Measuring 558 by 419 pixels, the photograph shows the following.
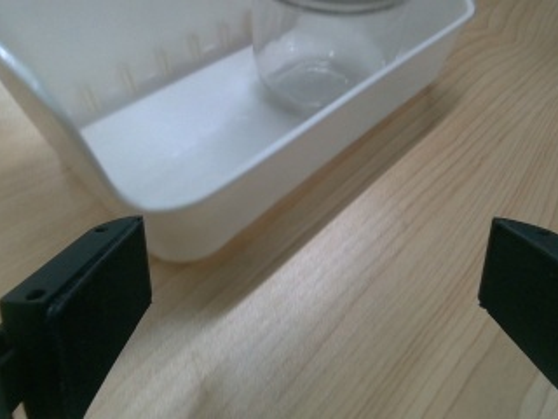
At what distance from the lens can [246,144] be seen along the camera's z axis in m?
0.211

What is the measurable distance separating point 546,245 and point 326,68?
13.8 centimetres

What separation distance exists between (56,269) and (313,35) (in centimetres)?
14.8

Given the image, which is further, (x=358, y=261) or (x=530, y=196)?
(x=530, y=196)

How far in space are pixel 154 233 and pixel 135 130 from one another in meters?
0.103

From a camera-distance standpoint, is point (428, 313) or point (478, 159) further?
point (478, 159)

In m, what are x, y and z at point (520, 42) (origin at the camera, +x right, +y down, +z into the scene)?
(0.188, -0.130, 0.290)

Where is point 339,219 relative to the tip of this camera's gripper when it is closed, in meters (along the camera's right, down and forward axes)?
(0.018, -0.003, 0.069)

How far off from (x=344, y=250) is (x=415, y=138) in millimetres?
90

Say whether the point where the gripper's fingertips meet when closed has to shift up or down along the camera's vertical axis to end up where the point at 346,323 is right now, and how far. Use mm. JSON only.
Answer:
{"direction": "down", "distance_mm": 39}

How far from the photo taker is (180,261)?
0.156m

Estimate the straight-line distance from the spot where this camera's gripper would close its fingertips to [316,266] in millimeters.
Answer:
57

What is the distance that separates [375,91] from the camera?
0.171 meters

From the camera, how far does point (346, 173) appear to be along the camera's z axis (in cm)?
20.1

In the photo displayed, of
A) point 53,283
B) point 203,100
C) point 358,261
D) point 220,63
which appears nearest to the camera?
point 53,283

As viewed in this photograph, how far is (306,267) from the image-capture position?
6.56 inches

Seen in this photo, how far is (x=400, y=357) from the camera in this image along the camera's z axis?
0.475 feet

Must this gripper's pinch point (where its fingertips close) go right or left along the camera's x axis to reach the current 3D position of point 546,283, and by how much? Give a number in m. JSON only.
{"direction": "right", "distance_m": 0.043}

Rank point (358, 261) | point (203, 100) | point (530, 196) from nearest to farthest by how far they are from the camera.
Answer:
point (358, 261) → point (530, 196) → point (203, 100)

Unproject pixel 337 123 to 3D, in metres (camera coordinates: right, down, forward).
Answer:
(0.025, -0.037, 0.163)

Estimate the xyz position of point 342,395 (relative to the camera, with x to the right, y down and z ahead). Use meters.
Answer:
(0.023, 0.067, 0.136)

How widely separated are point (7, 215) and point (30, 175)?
2.6 cm

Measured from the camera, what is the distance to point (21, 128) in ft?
0.706

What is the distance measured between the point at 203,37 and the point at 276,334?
0.195 meters

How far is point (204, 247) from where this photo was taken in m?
0.152

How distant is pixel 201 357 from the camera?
0.471 feet

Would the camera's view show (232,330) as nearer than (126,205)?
No
